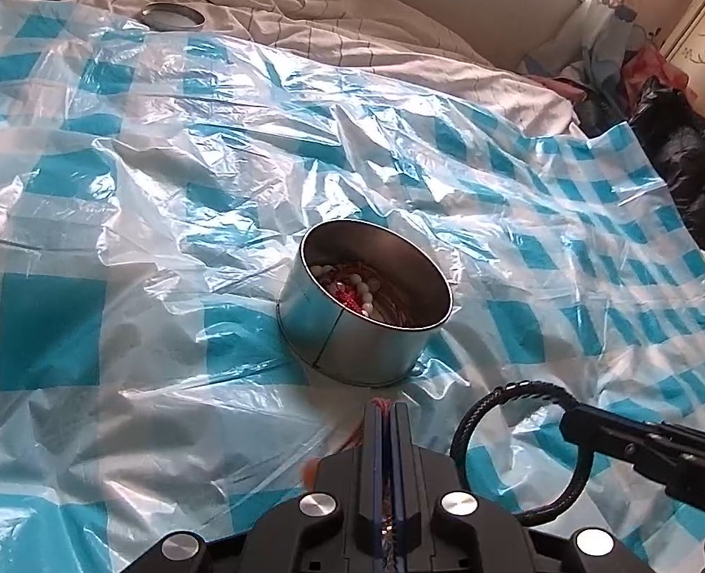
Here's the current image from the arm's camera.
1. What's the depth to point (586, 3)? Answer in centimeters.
103.1 cm
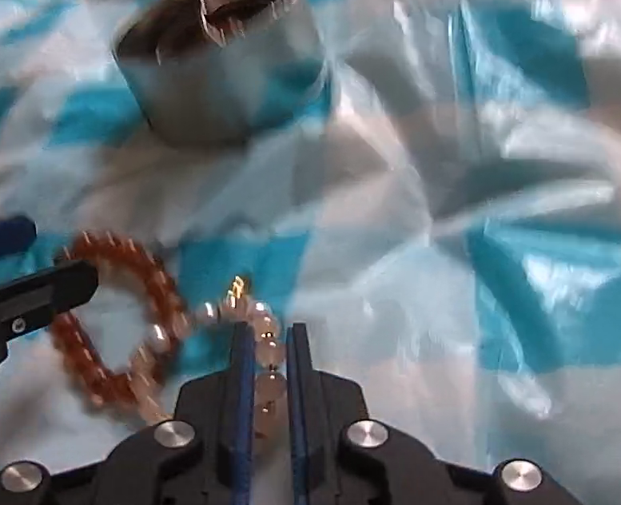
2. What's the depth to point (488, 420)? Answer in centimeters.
11.1 cm
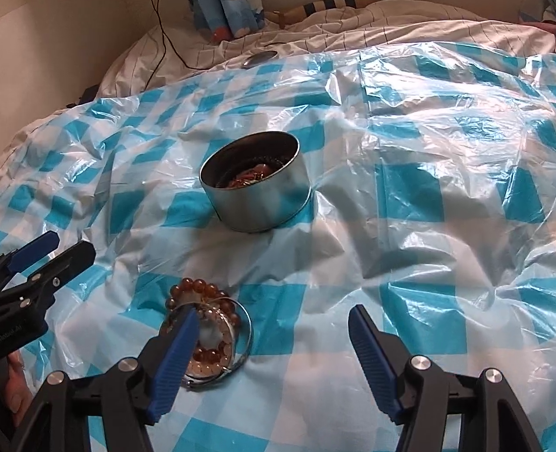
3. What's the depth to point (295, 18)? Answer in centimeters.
72.8 cm
